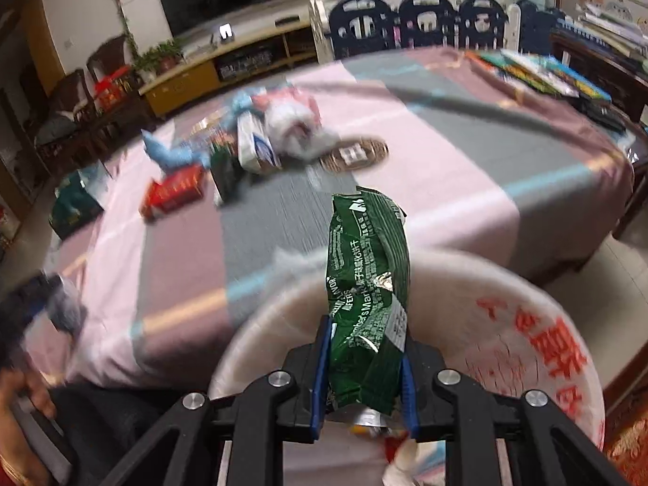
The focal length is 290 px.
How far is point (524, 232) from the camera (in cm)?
27.3
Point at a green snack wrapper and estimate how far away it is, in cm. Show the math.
Location: (368, 253)
Edge pixels: (328, 298), (407, 302)
Span in pixels = sqrt((407 - 328)^2 + (302 - 298)^2) = 79 px
True span: about 3.3 cm
Distance from the camera = focal length * true span / span in pixels = 290 * 3.3 / 79 = 12.1 cm
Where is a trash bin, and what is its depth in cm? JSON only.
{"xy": [496, 328], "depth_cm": 22.4}
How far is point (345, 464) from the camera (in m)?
0.249
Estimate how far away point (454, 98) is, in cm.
36.8
